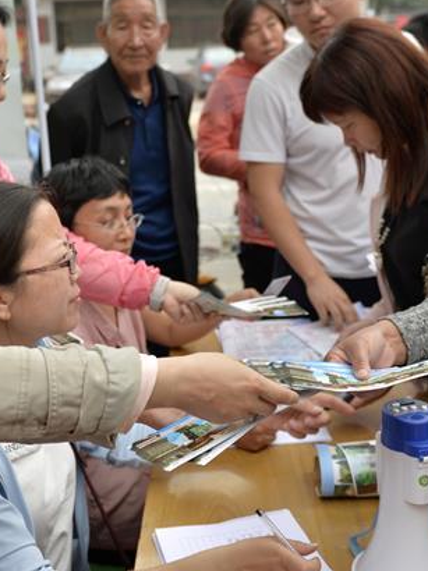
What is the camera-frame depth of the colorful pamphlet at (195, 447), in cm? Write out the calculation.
Opposite edges: (158, 467), (257, 419)
Physical size across the line of sight ≈ 19.8 cm
Apparent size = √((257 − 158)² + (467 − 419)²) = 110 px
Focal length ≈ 800 px
Distance = focal length × physical size / apparent size = 800 × 19.8 / 110 = 144.0 cm
